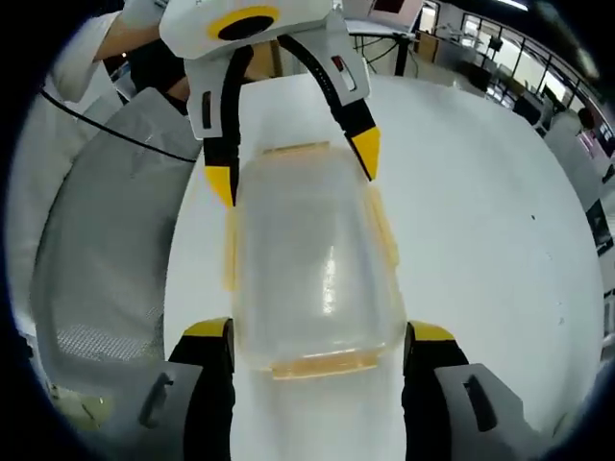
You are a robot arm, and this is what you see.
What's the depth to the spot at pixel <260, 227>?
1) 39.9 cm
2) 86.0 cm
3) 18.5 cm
3) 18.5 cm

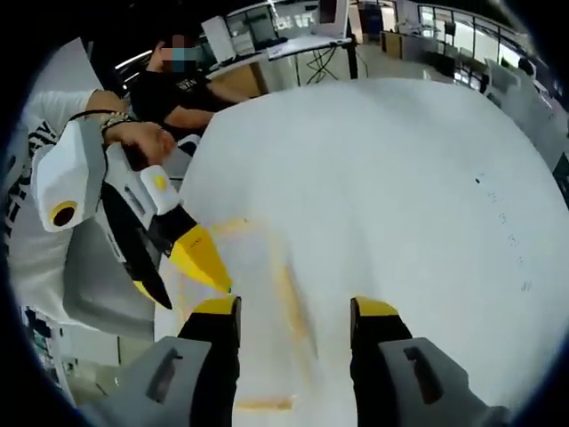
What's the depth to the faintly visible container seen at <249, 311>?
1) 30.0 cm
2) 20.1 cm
2) 20.1 cm

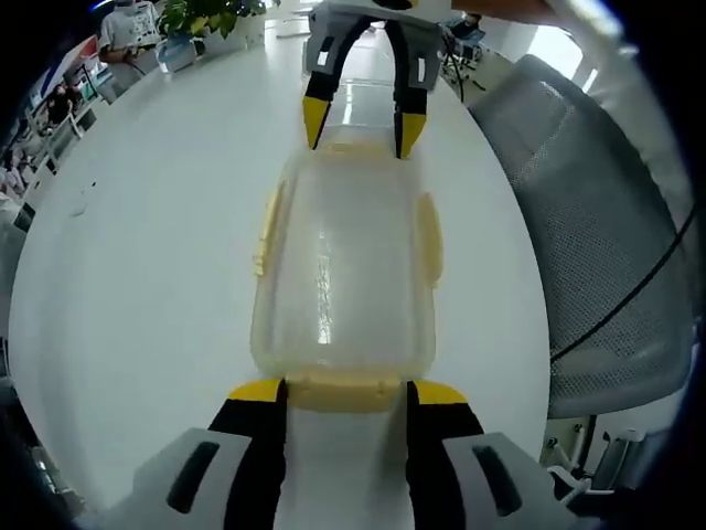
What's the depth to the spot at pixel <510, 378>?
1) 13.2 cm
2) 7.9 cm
1) 13.2 cm

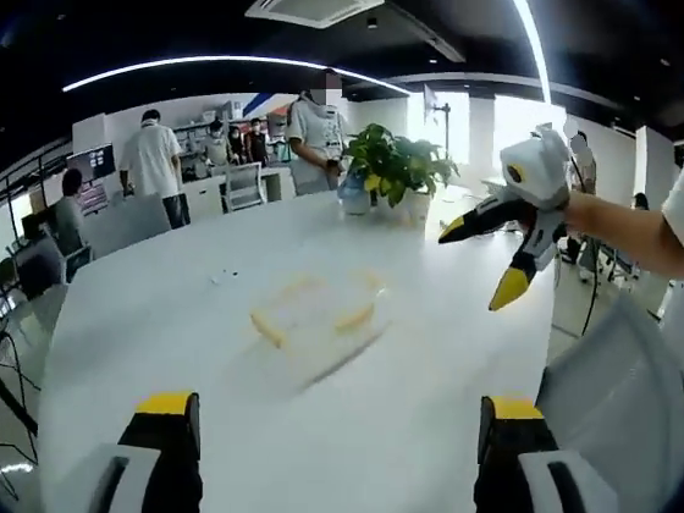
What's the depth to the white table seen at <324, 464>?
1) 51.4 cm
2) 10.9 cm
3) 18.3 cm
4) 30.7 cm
3) 18.3 cm

